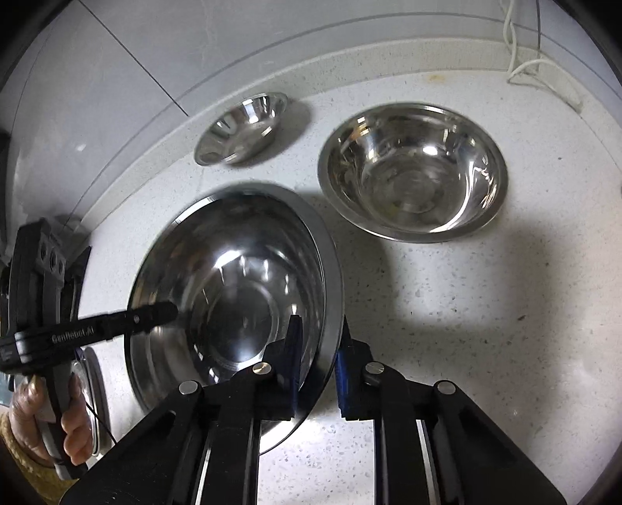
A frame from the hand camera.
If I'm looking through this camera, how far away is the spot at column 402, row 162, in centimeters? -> Somewhere near 17.1 centimeters.
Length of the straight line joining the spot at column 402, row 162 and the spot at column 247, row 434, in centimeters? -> Around 19.5 centimeters, point to point.
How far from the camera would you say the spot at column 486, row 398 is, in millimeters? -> The spot at column 486, row 398 sits about 96 millimeters away.
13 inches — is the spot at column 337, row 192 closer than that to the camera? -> Yes
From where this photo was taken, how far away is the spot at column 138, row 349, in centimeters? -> Roughly 14.8 centimeters from the viewpoint.
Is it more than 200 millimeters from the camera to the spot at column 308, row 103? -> Yes
